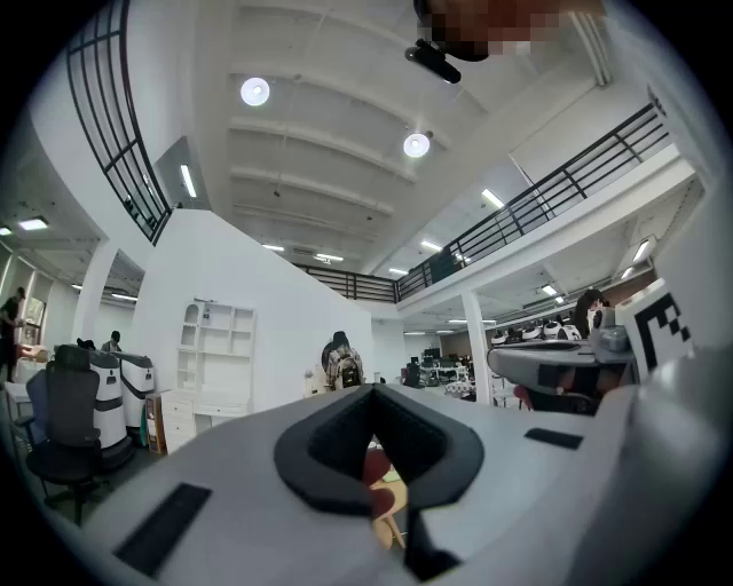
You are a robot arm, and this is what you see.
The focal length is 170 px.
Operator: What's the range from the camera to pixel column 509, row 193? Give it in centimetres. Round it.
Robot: Pixel column 509, row 193 sits about 398 cm away.
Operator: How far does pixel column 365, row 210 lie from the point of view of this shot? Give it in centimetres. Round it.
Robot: 555 cm from the camera.
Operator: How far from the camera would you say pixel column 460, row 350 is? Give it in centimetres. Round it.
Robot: Close to 700 cm.
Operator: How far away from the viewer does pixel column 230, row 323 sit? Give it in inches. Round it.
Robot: Depth: 75 in.
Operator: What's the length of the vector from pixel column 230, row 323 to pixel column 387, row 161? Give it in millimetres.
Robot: ~5139 mm
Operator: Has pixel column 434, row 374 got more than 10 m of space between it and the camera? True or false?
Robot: false
